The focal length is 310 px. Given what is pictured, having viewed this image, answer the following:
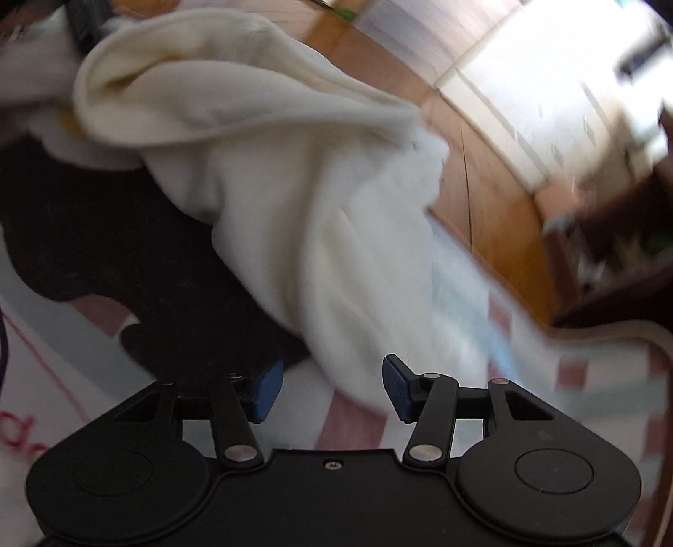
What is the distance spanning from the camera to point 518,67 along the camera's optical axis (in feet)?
2.702

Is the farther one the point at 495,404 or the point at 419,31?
the point at 419,31

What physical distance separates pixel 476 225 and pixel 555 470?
0.576 meters

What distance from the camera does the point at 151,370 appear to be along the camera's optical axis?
0.541ft

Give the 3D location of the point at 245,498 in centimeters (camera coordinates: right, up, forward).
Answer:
(-1.5, -3.6, 4.5)

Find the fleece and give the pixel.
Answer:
[320, 202]

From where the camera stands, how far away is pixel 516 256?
2.030 ft

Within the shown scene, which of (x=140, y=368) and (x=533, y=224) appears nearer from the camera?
(x=140, y=368)

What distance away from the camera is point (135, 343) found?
0.543 ft

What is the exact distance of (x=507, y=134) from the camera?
105.4 cm

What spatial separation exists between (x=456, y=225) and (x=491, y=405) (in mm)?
465

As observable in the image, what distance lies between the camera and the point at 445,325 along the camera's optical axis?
337 mm

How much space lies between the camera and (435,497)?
0.146ft

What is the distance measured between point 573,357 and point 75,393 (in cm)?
67.9

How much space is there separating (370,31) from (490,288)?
1.173 m

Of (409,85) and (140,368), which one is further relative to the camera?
(409,85)

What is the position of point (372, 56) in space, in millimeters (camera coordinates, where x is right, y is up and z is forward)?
(123, 736, 762)

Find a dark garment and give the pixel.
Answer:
[105, 253]

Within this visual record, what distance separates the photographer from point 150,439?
56 millimetres
